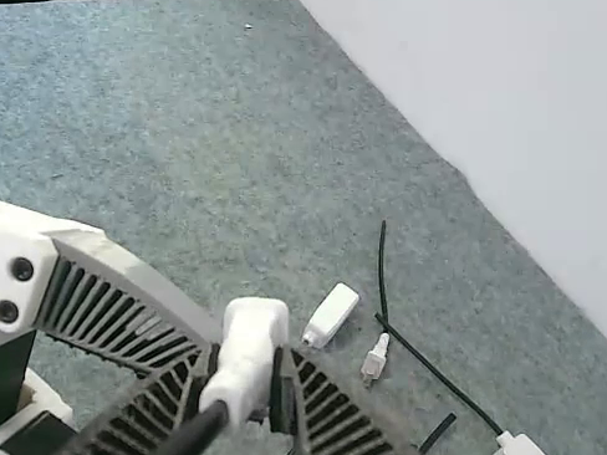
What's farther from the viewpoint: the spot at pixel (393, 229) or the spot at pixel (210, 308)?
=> The spot at pixel (393, 229), it's more distant.
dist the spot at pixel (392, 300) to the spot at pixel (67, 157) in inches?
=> I get 12.3 inches.
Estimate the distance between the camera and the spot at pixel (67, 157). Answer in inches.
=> I'd say 19.3 inches.
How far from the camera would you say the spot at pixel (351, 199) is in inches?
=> Maybe 21.8 inches.
